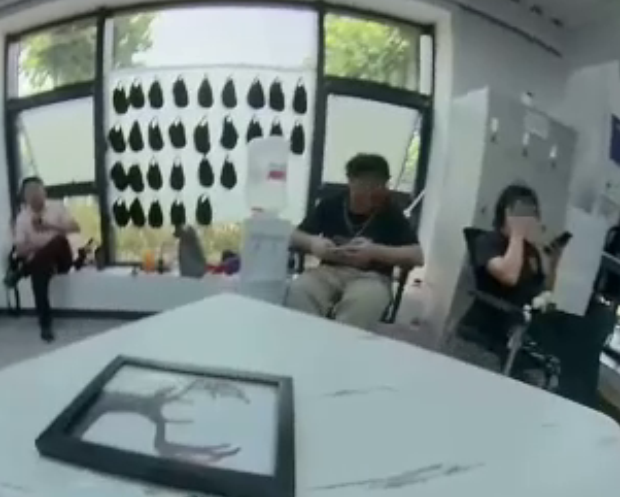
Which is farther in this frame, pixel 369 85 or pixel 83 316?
pixel 369 85

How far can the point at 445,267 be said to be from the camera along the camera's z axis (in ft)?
7.690

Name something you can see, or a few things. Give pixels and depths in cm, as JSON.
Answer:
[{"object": "table", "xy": [410, 427], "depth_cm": 28.2}]

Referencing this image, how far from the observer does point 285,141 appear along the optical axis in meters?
2.029

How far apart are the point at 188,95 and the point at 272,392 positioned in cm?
262.2

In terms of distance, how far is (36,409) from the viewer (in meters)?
0.183

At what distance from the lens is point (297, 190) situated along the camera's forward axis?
2640 millimetres

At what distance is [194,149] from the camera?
7.904 ft

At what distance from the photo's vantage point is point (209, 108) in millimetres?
2399

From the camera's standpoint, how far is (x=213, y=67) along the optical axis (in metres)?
2.370

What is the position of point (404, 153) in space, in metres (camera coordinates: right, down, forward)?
(0.808, -0.808, 2.820)

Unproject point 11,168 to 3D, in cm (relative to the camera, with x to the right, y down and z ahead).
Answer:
(-247.9, -94.3, 200.5)

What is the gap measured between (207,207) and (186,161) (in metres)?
0.398

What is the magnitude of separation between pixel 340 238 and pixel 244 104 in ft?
4.676

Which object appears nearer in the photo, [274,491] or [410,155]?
[274,491]

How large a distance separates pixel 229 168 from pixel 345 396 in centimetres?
241.5

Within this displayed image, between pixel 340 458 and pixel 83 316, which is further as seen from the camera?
pixel 83 316

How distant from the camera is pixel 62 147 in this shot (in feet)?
7.095
